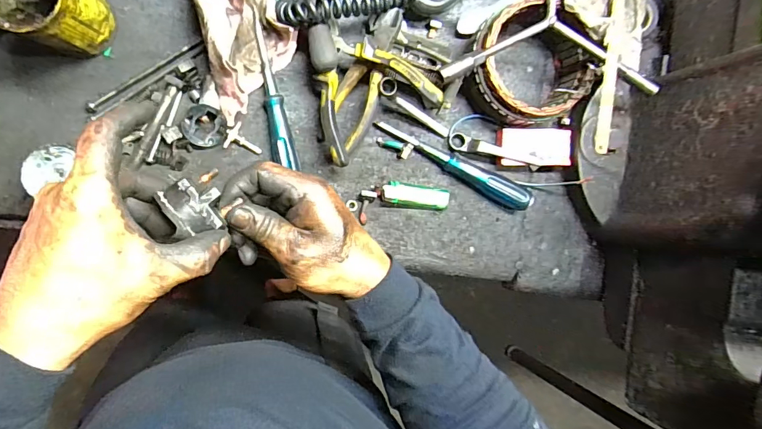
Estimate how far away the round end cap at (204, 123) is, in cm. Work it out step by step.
Edges: (201, 103), (201, 149)
Real size parallel to the image plane ≈ 5.0 cm
Size in the image = 149 - 103 = 46 px
Focal length ≈ 430 px
Depth = focal length * real size / size in the image = 430 * 5.0 / 46 = 46.7 cm
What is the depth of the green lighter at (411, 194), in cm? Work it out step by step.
Edges: (380, 191), (449, 202)
Real size parallel to the image plane ≈ 8.0 cm
Size in the image = sqrt((449 - 380)^2 + (202 - 191)^2) = 70 px
Depth = focal length * real size / size in the image = 430 * 8.0 / 70 = 49.1 cm
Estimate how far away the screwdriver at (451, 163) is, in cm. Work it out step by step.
Edges: (373, 124), (531, 203)
Real size parallel to the image plane ≈ 20.2 cm
Size in the image = sqrt((531 - 373)^2 + (203 - 124)^2) = 177 px
Depth = focal length * real size / size in the image = 430 * 20.2 / 177 = 49.1 cm
